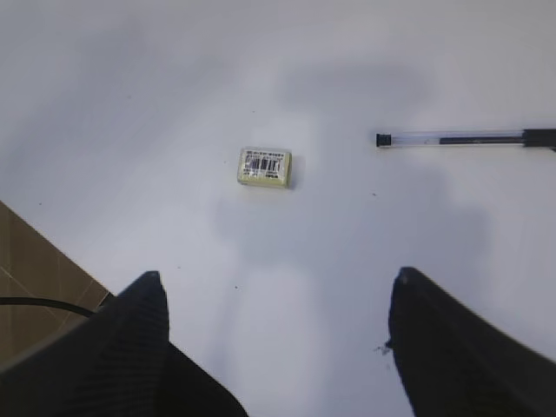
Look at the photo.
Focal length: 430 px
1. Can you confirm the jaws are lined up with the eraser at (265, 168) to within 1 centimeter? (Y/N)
N.
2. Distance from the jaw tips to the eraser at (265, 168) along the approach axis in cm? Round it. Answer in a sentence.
Depth-wise, along the approach, the eraser at (265, 168) lies in front of the fingers by 15 centimeters.
